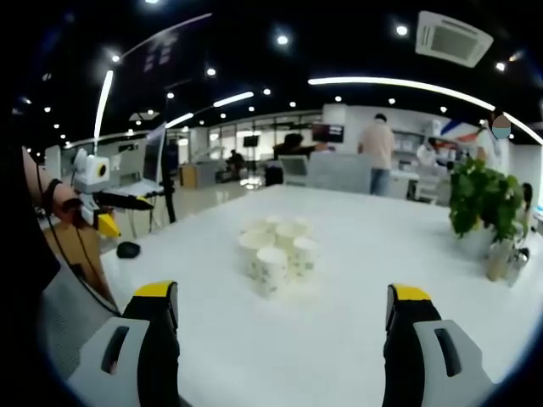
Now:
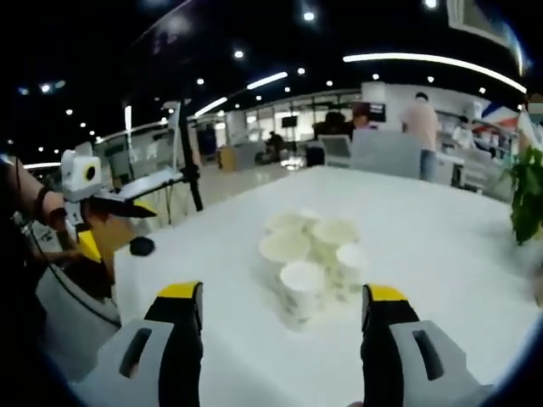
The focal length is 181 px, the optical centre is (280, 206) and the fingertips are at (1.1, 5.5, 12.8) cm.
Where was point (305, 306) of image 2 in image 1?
[275, 277]
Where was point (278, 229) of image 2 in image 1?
[251, 230]
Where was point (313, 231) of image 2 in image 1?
[277, 231]
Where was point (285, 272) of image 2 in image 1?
[259, 253]
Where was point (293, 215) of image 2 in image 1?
[261, 221]
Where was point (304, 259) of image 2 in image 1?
[271, 246]
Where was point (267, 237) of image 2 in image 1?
[243, 235]
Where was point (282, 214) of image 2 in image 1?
[253, 221]
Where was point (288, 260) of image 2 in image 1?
[260, 247]
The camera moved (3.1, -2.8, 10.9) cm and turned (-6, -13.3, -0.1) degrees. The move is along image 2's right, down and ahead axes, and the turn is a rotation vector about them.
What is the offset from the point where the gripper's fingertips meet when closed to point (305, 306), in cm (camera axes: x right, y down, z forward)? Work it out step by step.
In image 1: (275, 277)
Lens distortion: too large to triangulate
Depth ≈ 18.1 cm
Right of the camera ≈ 2.7 cm
Down from the camera ≈ 11.4 cm
From the fingertips = (right, down, depth) - fingertips = (2.7, 11.4, 18.1) - (1.1, 5.5, 12.8) = (1.6, 5.9, 5.3) cm
If I closed now, would that point be between the fingertips? no
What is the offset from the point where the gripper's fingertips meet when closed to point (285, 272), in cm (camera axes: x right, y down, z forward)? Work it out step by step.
In image 1: (259, 253)
Lens distortion: small
Corrected for the turn = (259, 253) rotated by (6, 13.3, 0.1) degrees = (301, 233)
Shift in y = 233 - 272 = -39 px
Pixels from centre = 233 - 206 = 27 px
Depth = (focal length * move down - pixels from centre * move ahead) / shift = (181 * (-2.8) - 27 * 10.9) / (-39) = (-506.8 - 294.3) / (-39) = -801.1 / (-39) = 20.5 cm
Right of the camera ≈ 0.5 cm
Down from the camera ≈ 7.9 cm
From the fingertips = (right, down, depth) - fingertips = (0.5, 7.9, 20.5) - (1.1, 5.5, 12.8) = (-0.6, 2.4, 7.7) cm
If I closed now, would that point be between the fingertips? no
